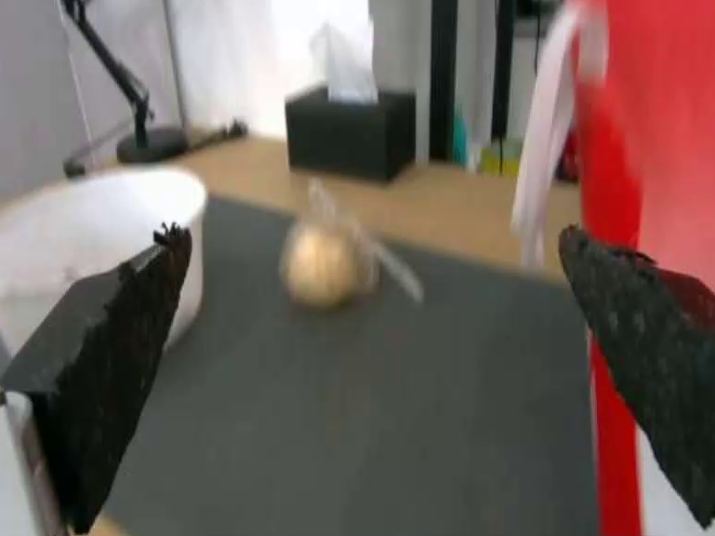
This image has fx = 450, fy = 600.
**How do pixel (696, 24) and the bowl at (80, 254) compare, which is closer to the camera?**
Pixel (696, 24)

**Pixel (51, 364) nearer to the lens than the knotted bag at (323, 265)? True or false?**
True

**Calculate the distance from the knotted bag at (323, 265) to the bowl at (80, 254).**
29.7cm

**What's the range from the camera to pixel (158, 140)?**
92.8cm

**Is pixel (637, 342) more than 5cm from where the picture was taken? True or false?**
True

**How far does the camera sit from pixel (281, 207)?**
70.5cm

